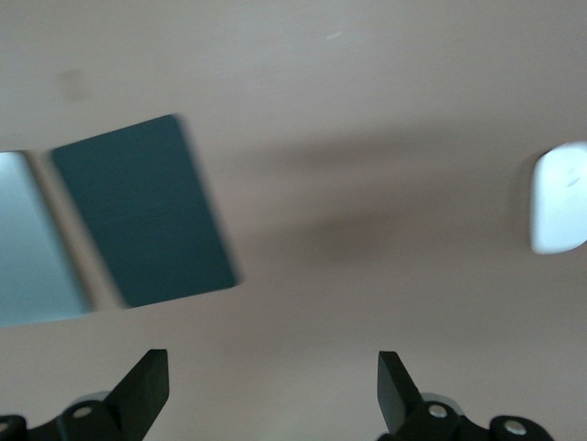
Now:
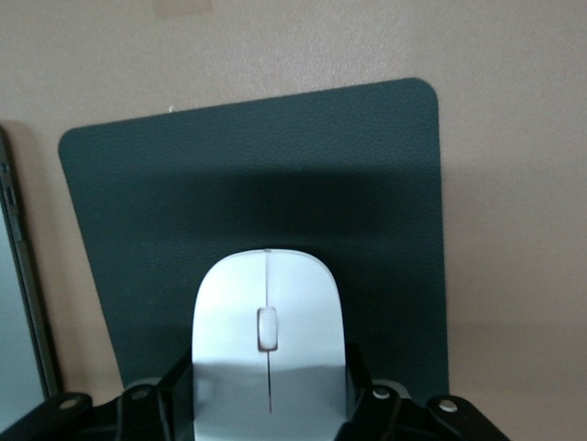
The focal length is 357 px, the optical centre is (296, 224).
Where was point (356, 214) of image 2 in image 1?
[167, 169]
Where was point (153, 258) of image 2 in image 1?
[96, 198]
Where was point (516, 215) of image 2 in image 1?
[228, 161]
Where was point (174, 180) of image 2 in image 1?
[97, 165]
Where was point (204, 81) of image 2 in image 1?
[98, 126]
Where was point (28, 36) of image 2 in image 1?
[30, 118]
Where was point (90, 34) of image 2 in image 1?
[52, 114]
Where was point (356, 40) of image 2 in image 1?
[148, 103]
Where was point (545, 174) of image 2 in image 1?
[233, 143]
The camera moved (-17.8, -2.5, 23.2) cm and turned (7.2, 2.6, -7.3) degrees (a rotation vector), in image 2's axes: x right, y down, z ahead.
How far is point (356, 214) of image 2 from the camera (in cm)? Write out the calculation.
In image 1: (167, 169)
Lens distortion: small
Without the rotation = (167, 169) rotated by (-7.2, -2.6, 7.3) degrees = (156, 197)
Disparity in x = 156 - 356 = -200 px
Pixels from centre = 156 - 296 = -140 px
Depth = (focal length * move right - pixels from centre * move ahead) / disparity = (357 * (-17.8) - (-140) * 23.2) / (-200) = (-6354.6 - (-3248)) / (-200) = -3106.6 / (-200) = 15.5 cm
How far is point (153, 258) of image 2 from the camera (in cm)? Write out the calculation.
In image 1: (96, 198)
Lens distortion: small
Without the rotation = (96, 198) rotated by (-7.2, -2.6, 7.3) degrees = (78, 216)
Disparity in x = 78 - 153 = -75 px
Pixels from centre = 78 - 296 = -218 px
Depth = (focal length * move right - pixels from centre * move ahead) / disparity = (357 * (-17.8) - (-218) * 23.2) / (-75) = (-6354.6 - (-5057.6)) / (-75) = -1297 / (-75) = 17.3 cm
